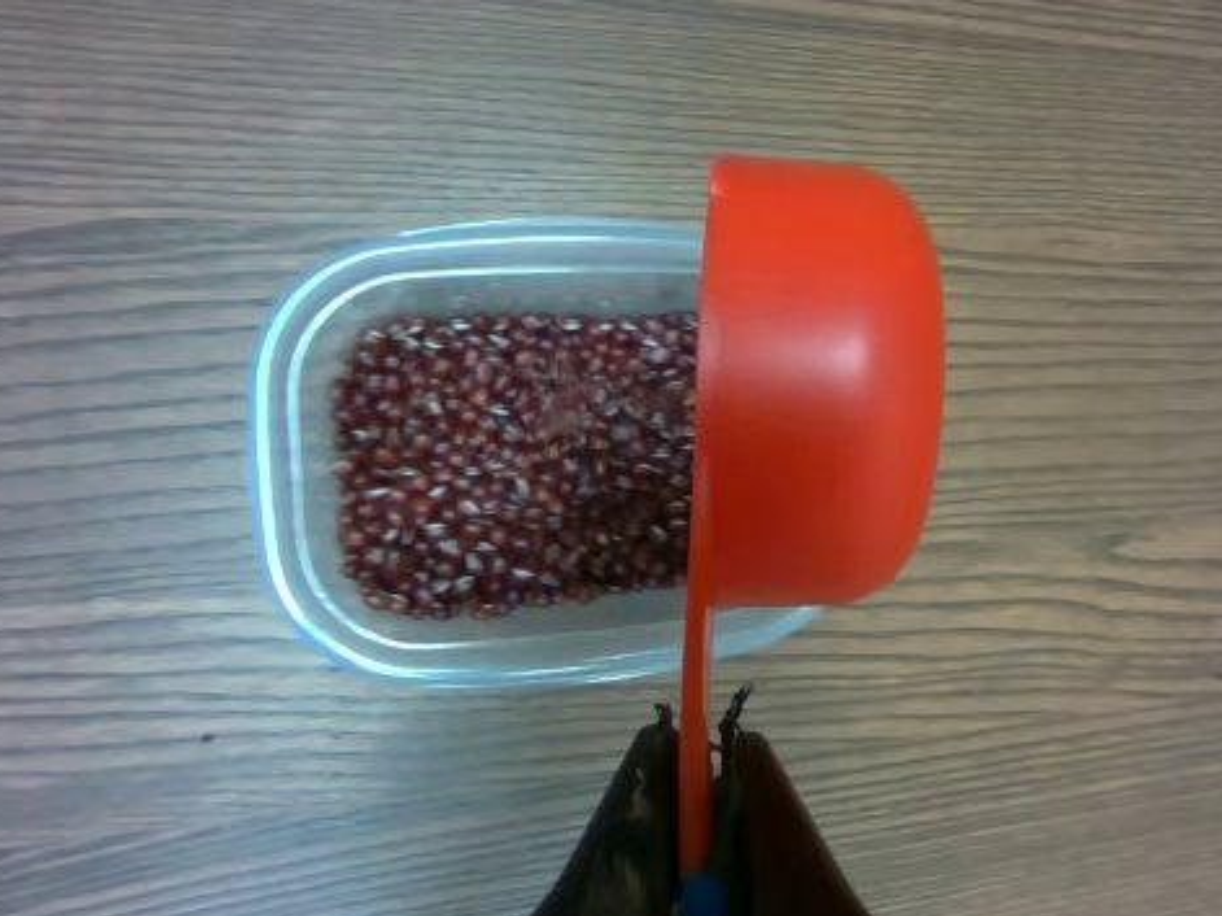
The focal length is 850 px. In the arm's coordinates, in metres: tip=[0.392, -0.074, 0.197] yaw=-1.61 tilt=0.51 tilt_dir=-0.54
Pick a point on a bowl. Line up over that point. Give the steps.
Bowl: at (559, 263)
Going straight down, the gripper lands at: (582, 579)
Offset right in the image ≈ -0.011 m
Offset up in the image ≈ 0.090 m
Image right, in the arm's axes = (cos(yaw), sin(yaw)) = (cos(-1.61), sin(-1.61)) = (-0.039, -0.999)
Image up, in the arm's axes = (-sin(yaw), cos(yaw)) = (0.999, -0.039)
Move = offset right · image right + offset up · image up = -0.011 · (-0.039, -0.999) + 0.090 · (0.999, -0.039) = (0.090, 0.007) m
New position = tip + move = (0.392, -0.074) + (0.090, 0.007) = (0.482, -0.067) m
Distance to move = √(0.090² + 0.007²) = 0.090 m
Already lined up (within 0.02 m)? 0.090 ≥ 0.02, so no
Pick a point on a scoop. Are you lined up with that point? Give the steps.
Scoop: at (818, 380)
Going straight down, the gripper lands at: (582, 579)
Offset right in the image ≈ 0.008 m
Offset up in the image ≈ 0.043 m
Image right, in the arm's axes = (cos(yaw), sin(yaw)) = (cos(-1.61), sin(-1.61)) = (-0.039, -0.999)
Image up, in the arm's axes = (-sin(yaw), cos(yaw)) = (0.999, -0.039)
Move = offset right · image right + offset up · image up = 0.008 · (-0.039, -0.999) + 0.043 · (0.999, -0.039) = (0.043, -0.010) m
New position = tip + move = (0.392, -0.074) + (0.043, -0.010) = (0.435, -0.084) m
Distance to move = √(0.043² + (-0.010)²) = 0.044 m
Lined up (within 0.02 m)? 0.044 ≥ 0.02, so no
